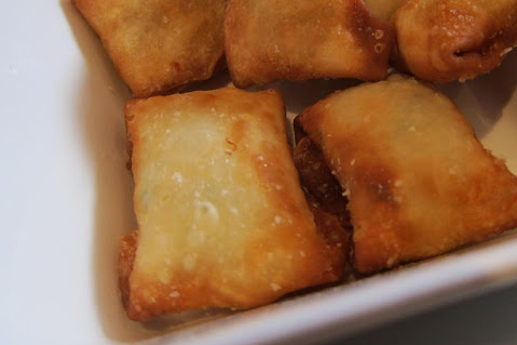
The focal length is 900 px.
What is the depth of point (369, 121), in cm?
19.8
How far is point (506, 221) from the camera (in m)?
0.19
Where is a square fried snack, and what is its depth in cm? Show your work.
Pixel: (411, 172)
Edge pixels: (310, 107), (502, 230)
Size in the image = √((502 - 310)² + (230 - 107)²) = 228 px
Actual size ≈ 4.8 cm
Distance from the camera = focal length · actual size / size in the image = 900 · 4.8 / 228 = 18.9 cm
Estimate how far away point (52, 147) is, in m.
0.19
